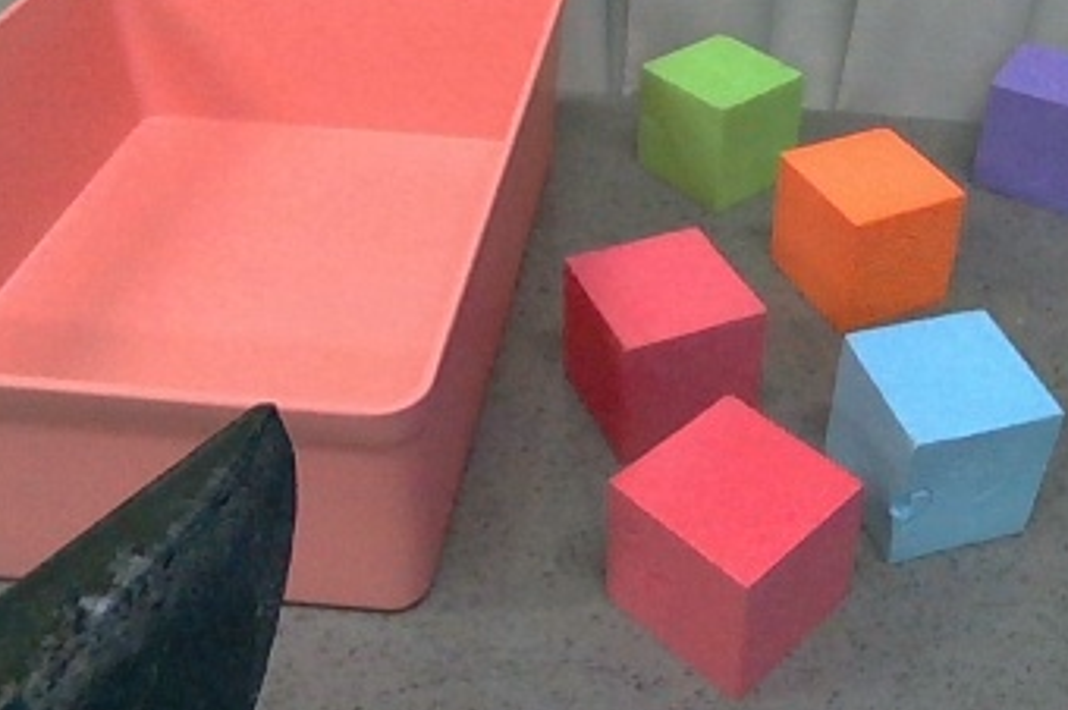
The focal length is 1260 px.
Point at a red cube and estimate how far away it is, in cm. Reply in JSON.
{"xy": [733, 519], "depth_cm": 38.5}
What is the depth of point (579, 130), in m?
0.701
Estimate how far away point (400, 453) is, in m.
0.366
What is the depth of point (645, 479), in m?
0.399
